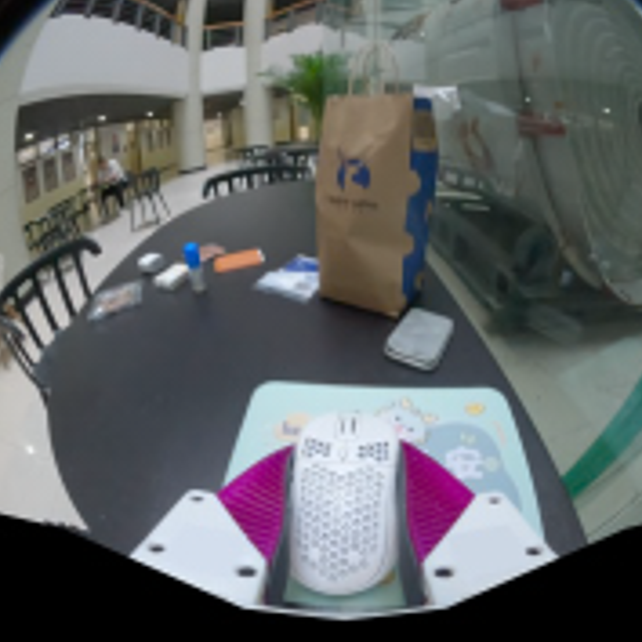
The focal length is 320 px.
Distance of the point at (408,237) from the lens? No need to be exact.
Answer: Around 36 centimetres.
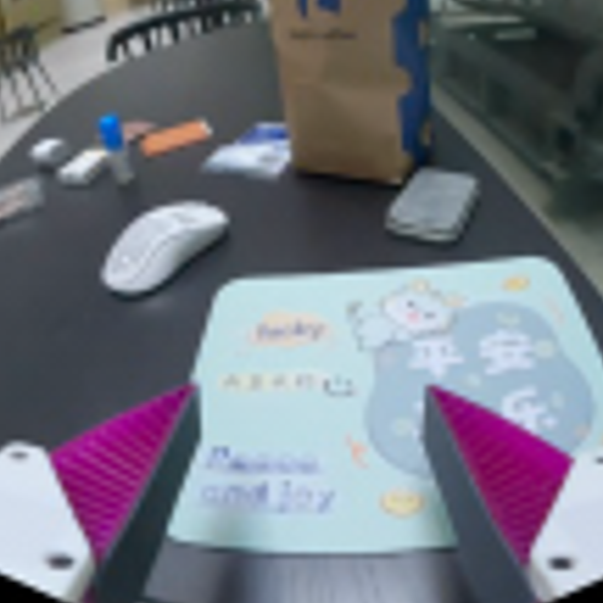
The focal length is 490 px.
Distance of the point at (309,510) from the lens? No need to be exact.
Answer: Around 24 centimetres.
